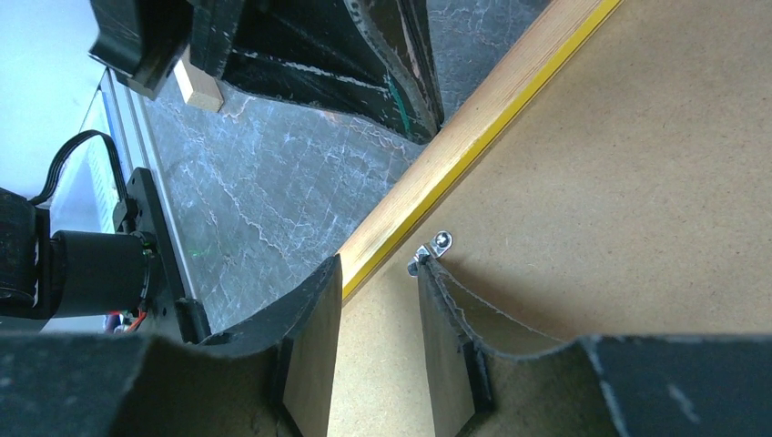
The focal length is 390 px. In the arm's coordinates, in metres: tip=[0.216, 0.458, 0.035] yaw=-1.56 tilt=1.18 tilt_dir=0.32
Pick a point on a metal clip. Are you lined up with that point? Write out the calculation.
Metal clip: pixel (435, 248)
Going straight down, the gripper lands at: (403, 266)
Gap right in the picture ≈ 0.016 m
Gap up in the picture ≈ 0.007 m
Picture right, in the arm's axes = (cos(yaw), sin(yaw)) = (cos(-1.56), sin(-1.56)) = (0.011, -1.000)
Picture up, in the arm's axes = (-sin(yaw), cos(yaw)) = (1.000, 0.011)
Move = gap right × picture right + gap up × picture up = 0.016 × (0.011, -1.000) + 0.007 × (1.000, 0.011) = (0.007, -0.016) m
Goal = tip + move = (0.216, 0.458) + (0.007, -0.016) = (0.223, 0.442) m
Length of the move = √(0.007² + (-0.016)²) = 0.017 m
Lined up (within 0.02 m)? 0.017 < 0.02, so yes
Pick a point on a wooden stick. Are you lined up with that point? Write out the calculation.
Wooden stick: pixel (569, 20)
Going straight down, the gripper lands at: (403, 266)
Gap right in the picture ≈ 0.073 m
Gap up in the picture ≈ 0.073 m
Picture right, in the arm's axes = (cos(yaw), sin(yaw)) = (cos(-1.56), sin(-1.56)) = (0.011, -1.000)
Picture up, in the arm's axes = (-sin(yaw), cos(yaw)) = (1.000, 0.011)
Move = gap right × picture right + gap up × picture up = 0.073 × (0.011, -1.000) + 0.073 × (1.000, 0.011) = (0.074, -0.072) m
Goal = tip + move = (0.216, 0.458) + (0.074, -0.072) = (0.290, 0.386) m
Length of the move = √(0.074² + (-0.072)²) = 0.103 m
Lined up (within 0.02 m)? 0.103 ≥ 0.02, so no
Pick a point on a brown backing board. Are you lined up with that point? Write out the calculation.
Brown backing board: pixel (606, 214)
Going straight down, the gripper lands at: (403, 266)
Gap right in the picture ≈ 0.076 m
Gap up in the picture ≈ 0.012 m
Picture right, in the arm's axes = (cos(yaw), sin(yaw)) = (cos(-1.56), sin(-1.56)) = (0.011, -1.000)
Picture up, in the arm's axes = (-sin(yaw), cos(yaw)) = (1.000, 0.011)
Move = gap right × picture right + gap up × picture up = 0.076 × (0.011, -1.000) + 0.012 × (1.000, 0.011) = (0.013, -0.076) m
Goal = tip + move = (0.216, 0.458) + (0.013, -0.076) = (0.229, 0.382) m
Length of the move = √(0.013² + (-0.076)²) = 0.077 m
Lined up (within 0.02 m)? 0.077 ≥ 0.02, so no
